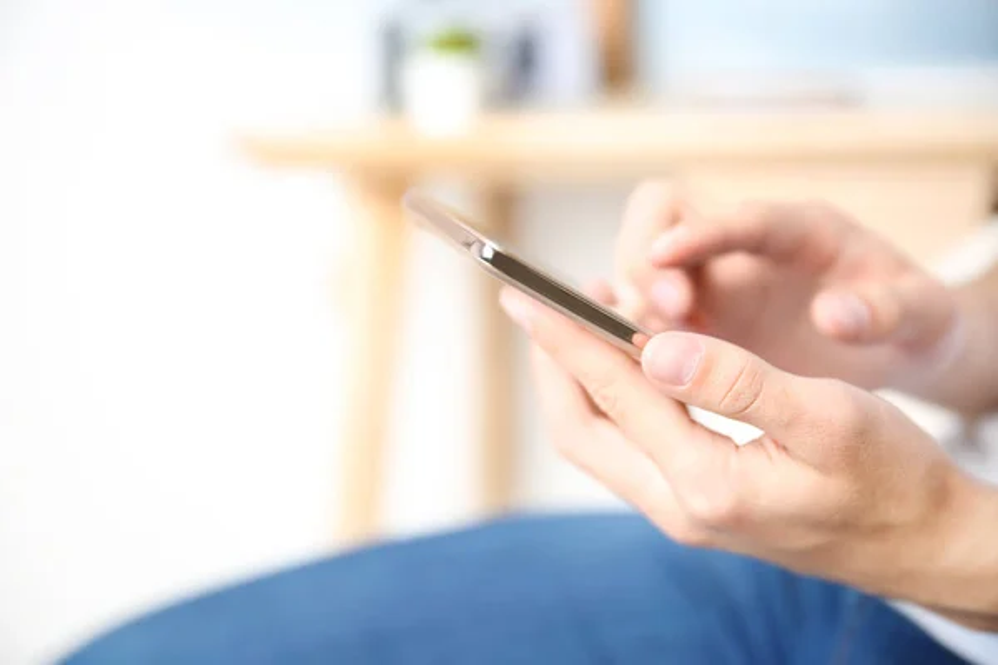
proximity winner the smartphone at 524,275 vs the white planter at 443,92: smartphone
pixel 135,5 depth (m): 1.92
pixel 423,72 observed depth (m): 1.61
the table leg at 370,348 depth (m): 1.68
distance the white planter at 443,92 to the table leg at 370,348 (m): 0.28
